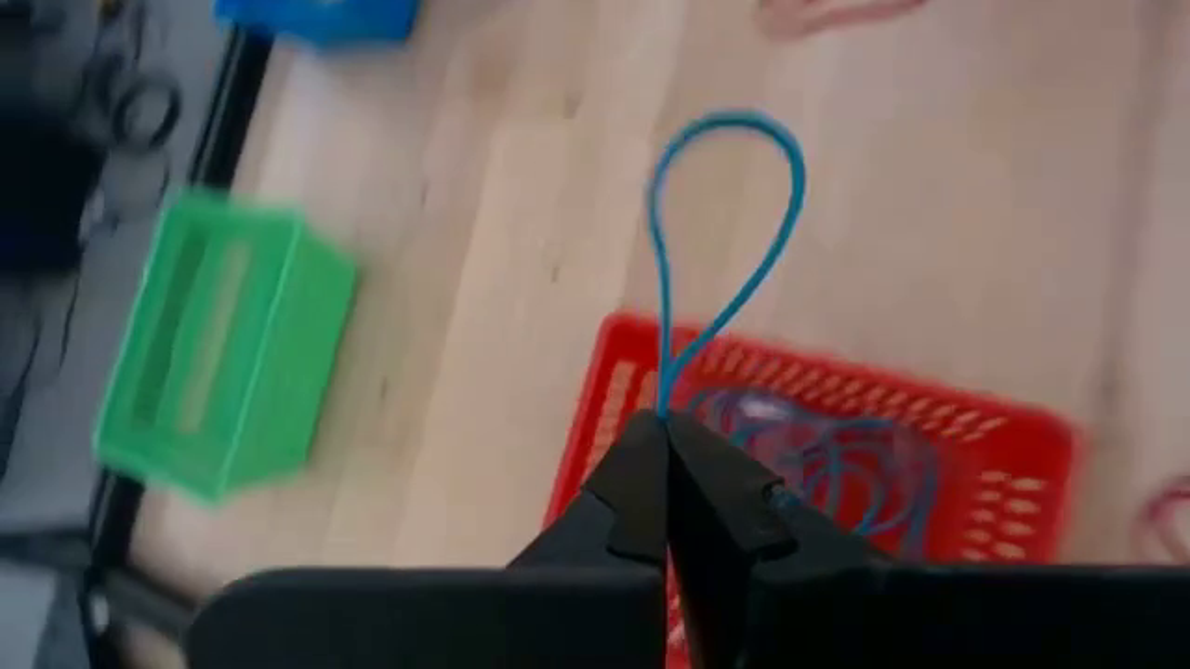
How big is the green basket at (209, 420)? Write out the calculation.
Real span: about 14.5 cm
Opposite edges: (186, 491), (273, 211)
Span in the image = sqrt((273 - 186)^2 + (491 - 211)^2) = 293 px
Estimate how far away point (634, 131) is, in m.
0.30
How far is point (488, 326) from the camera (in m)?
0.31
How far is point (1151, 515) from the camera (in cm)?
20.2
